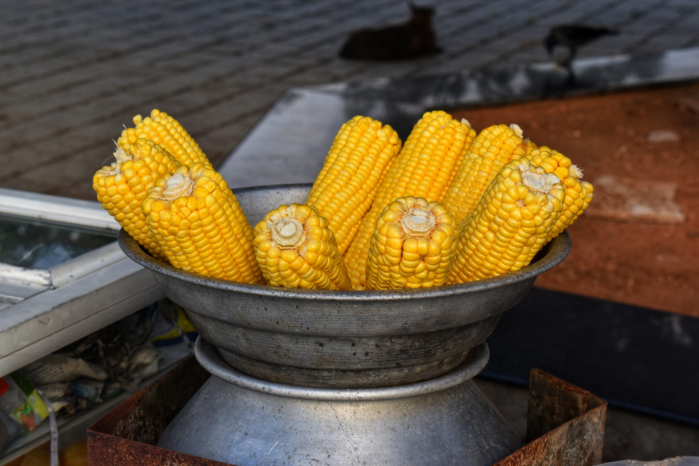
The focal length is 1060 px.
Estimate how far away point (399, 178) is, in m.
0.882
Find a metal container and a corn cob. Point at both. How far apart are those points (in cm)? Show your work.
Metal container: at (339, 317), depth ≈ 72.8 cm
Corn cob: at (413, 177), depth ≈ 88.0 cm
Offset in the image plane ≈ 12.1 cm
Depth offset = 88.0 − 72.8 = 15.2 cm
Total distance = √(offset in the image plane² + depth offset²) = √(12.1² + 15.2²) = 19.4 cm
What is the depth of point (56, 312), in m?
0.900
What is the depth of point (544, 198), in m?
0.738
